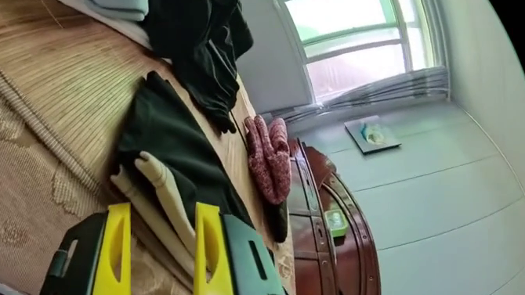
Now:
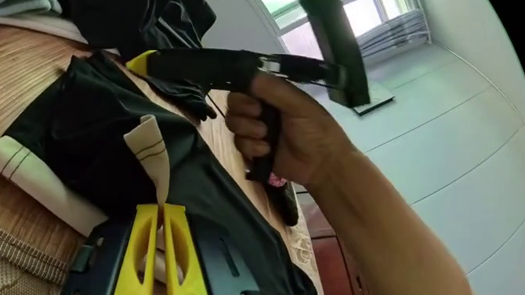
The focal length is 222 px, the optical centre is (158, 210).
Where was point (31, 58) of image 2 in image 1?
[116, 56]
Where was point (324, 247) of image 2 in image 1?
[305, 268]
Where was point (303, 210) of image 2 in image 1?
[293, 231]
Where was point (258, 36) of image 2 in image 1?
[284, 60]
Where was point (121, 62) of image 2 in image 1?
[172, 72]
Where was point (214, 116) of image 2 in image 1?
[233, 130]
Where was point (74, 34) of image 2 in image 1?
[145, 40]
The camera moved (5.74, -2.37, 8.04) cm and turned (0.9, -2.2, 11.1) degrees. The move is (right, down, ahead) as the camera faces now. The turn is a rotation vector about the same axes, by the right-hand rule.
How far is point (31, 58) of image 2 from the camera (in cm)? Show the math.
Match in image 1: (116, 56)
Lens distortion: too large to triangulate
Depth ≈ 19.6 cm
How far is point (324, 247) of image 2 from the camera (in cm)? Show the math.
Match in image 1: (305, 268)
Lens distortion: too large to triangulate
Depth ≈ 101.3 cm
